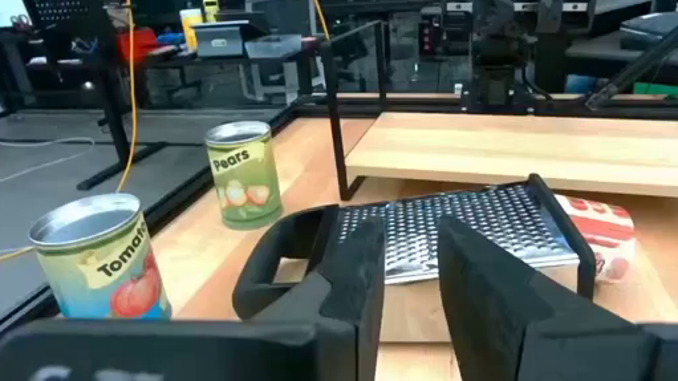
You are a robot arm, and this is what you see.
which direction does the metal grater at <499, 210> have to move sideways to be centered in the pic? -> left
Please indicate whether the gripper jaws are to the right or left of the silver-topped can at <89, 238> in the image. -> right
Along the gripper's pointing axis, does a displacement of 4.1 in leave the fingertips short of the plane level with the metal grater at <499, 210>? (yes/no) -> yes
